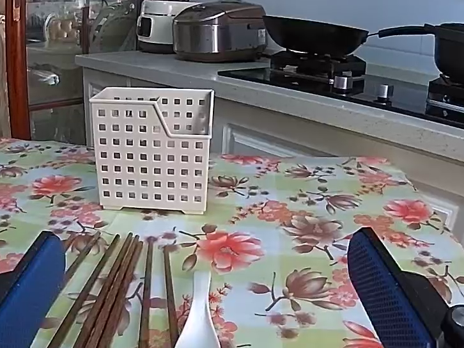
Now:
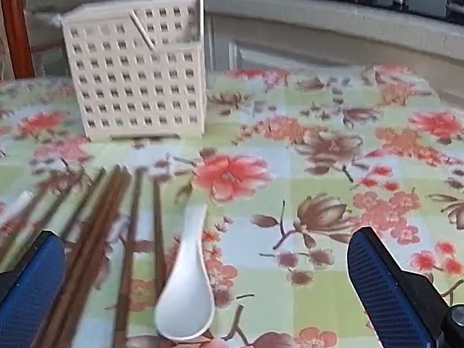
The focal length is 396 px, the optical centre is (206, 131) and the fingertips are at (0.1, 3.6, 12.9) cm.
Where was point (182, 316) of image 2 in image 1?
out of view
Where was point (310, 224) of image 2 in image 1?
[296, 292]
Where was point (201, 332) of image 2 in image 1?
out of view
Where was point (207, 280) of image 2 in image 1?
[214, 331]
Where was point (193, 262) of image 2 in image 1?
[202, 316]
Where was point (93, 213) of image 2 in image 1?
[112, 272]
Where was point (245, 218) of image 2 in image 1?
[242, 285]
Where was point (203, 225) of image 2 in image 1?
[209, 288]
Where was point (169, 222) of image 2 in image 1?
[179, 284]
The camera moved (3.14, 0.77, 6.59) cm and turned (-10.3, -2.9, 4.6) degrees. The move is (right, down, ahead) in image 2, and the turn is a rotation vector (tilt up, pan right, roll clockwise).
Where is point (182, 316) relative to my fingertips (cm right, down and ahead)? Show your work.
In image 1: out of view, so can't triangulate
Depth by eye ≈ 21.6 cm
Right of the camera ≈ -1.4 cm
Down from the camera ≈ 11.0 cm
From the fingertips = (right, down, depth) − fingertips = (-1.4, 11.0, 21.6) − (0.1, 3.6, 12.9) = (-1.5, 7.4, 8.7) cm
If I closed now, would that point be between the fingertips? no
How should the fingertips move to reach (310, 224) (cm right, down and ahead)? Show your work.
In image 1: (296, 292)
Lens distortion: too large to triangulate
Depth by eye ≈ 30.2 cm
Right of the camera ≈ 8.3 cm
Down from the camera ≈ 7.4 cm
From the fingertips = (right, down, depth) − fingertips = (8.3, 7.4, 30.2) − (0.1, 3.6, 12.9) = (8.2, 3.8, 17.3) cm
If I closed now, would that point be between the fingertips? no
